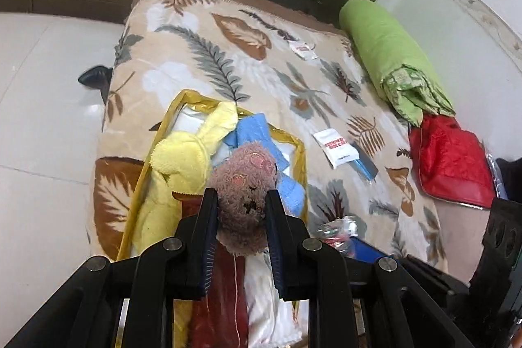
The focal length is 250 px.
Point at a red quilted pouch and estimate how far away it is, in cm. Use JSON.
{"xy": [452, 165], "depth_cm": 46.7}
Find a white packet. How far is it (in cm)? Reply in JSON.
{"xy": [272, 320], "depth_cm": 18.4}
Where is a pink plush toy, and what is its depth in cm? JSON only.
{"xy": [245, 193], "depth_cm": 12.4}
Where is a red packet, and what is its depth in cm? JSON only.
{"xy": [219, 320], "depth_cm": 16.4}
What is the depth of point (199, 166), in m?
0.23
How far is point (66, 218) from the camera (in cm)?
52.5
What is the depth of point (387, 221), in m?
0.40
